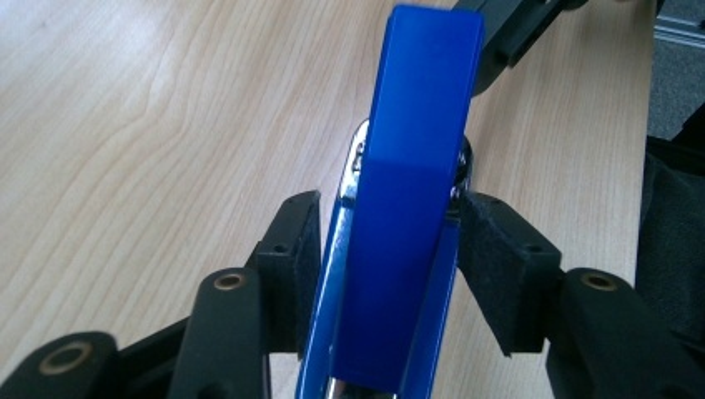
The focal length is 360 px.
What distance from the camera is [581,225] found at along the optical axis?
0.526ft

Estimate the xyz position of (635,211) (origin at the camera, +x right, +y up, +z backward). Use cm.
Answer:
(12.8, -0.5, -16.1)

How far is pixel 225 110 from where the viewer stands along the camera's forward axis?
0.191 m

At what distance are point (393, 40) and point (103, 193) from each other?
0.553 feet

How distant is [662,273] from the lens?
20.6cm

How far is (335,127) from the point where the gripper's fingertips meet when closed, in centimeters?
8.6

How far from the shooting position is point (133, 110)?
194 mm

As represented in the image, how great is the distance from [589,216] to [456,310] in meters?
0.075

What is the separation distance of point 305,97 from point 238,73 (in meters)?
0.042

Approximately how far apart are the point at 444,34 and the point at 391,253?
5.4cm

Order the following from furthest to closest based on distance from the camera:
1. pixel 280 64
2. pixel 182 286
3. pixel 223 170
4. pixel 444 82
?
1. pixel 280 64
2. pixel 223 170
3. pixel 182 286
4. pixel 444 82

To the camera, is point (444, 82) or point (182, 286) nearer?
point (444, 82)

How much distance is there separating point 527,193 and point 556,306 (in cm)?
11.1

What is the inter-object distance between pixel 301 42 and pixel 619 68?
0.564ft

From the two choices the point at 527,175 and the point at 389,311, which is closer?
the point at 389,311

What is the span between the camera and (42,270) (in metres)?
0.164

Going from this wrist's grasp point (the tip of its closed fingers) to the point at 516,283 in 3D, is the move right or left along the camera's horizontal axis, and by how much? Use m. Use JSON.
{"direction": "right", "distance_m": 0.022}

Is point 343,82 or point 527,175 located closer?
point 527,175

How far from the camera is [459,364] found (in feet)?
0.468

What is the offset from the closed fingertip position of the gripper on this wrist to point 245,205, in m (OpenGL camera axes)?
(-0.061, 0.005, -0.058)

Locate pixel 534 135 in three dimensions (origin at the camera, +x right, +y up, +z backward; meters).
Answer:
(0.090, 0.032, -0.178)

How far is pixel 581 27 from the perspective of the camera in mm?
200

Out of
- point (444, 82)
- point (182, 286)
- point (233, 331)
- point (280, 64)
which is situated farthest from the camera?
point (280, 64)

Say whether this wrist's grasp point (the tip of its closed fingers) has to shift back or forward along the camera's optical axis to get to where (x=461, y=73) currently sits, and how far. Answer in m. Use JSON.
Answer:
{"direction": "back", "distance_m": 0.026}

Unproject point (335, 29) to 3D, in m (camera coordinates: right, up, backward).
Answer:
(-0.010, 0.099, -0.208)

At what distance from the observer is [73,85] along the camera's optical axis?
0.664ft

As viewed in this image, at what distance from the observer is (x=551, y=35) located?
19.9 centimetres
